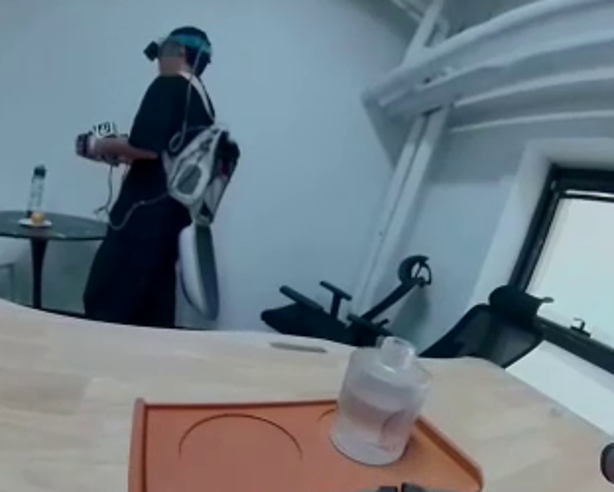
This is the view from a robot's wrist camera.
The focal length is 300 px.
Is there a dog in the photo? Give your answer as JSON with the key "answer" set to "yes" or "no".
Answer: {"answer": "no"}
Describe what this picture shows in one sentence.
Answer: A clear bottle stands on an orange tray on a light wooden table, while a person in dark clothes wearing a backpack and headgear stands in the background near a small round table.
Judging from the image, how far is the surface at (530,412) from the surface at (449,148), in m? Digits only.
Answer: 1.82
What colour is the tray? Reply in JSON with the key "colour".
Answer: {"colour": "orange"}
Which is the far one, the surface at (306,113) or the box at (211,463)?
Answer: surface at (306,113)
